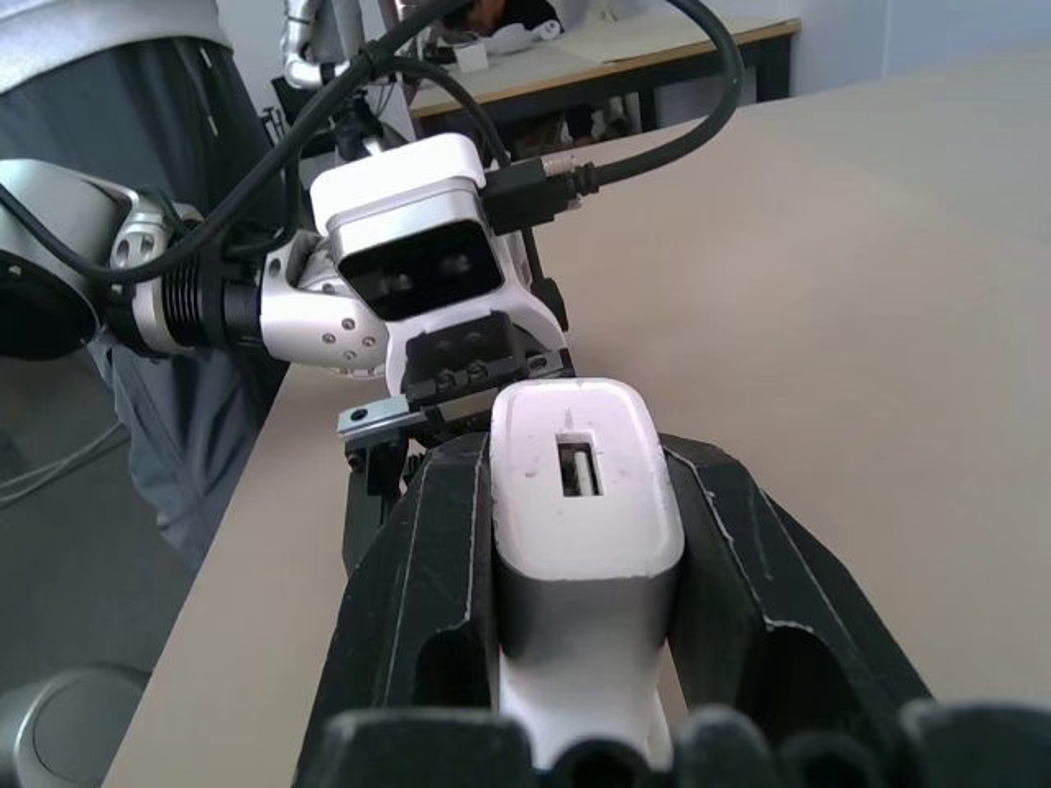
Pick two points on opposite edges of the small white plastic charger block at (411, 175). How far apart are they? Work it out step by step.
Physical size ≈ 4.6 cm
Opposite edges: (313, 206), (476, 156)
Size in the image = √((476 - 313)² + (206 - 156)²) = 170 px
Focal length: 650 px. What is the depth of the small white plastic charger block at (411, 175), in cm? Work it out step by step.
Depth = focal length × physical size / size in the image = 650 × 4.6 / 170 = 17.6 cm
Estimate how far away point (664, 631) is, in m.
0.079
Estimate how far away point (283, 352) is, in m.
0.286
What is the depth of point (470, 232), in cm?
16.7
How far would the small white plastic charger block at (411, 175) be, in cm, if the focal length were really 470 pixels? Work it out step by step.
Depth = focal length × physical size / size in the image = 470 × 4.6 / 170 = 12.7 cm
